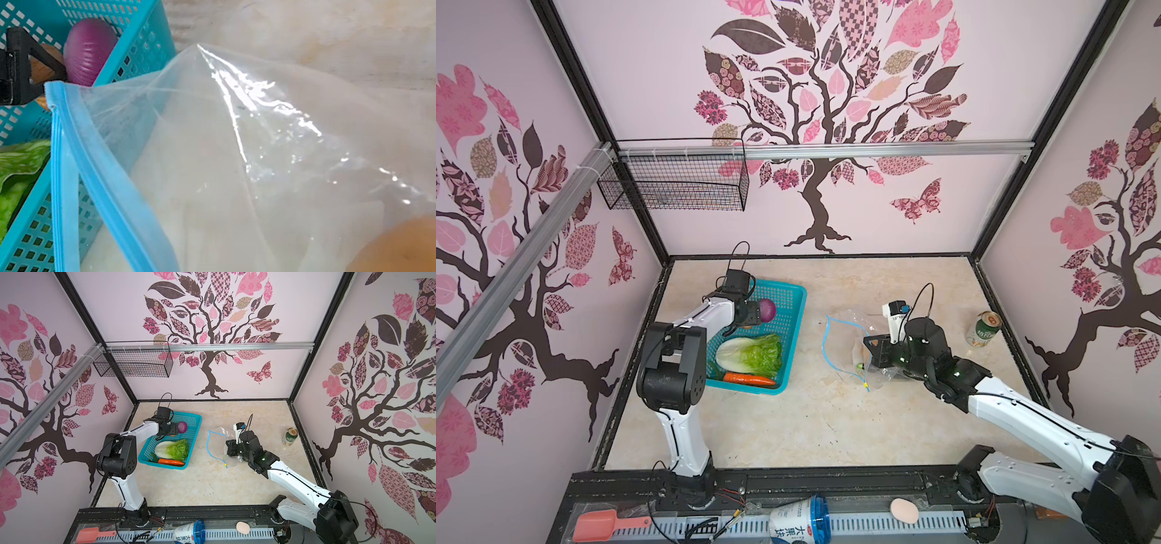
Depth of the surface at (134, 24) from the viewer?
28.1 centimetres.
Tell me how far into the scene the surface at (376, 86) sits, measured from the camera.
29.6 centimetres.
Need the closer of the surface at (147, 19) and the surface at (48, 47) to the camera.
The surface at (147, 19).
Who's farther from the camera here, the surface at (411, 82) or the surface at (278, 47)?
The surface at (278, 47).
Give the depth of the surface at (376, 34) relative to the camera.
31.6 centimetres.
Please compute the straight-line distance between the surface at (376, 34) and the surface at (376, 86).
4.6 centimetres.
